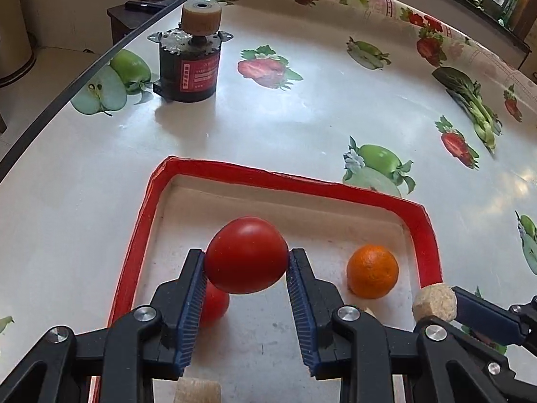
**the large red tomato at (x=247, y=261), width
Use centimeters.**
3.4 centimeters

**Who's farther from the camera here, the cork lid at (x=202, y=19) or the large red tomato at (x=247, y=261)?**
the cork lid

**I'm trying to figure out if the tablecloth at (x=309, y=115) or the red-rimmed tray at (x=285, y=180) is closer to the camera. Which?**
the red-rimmed tray

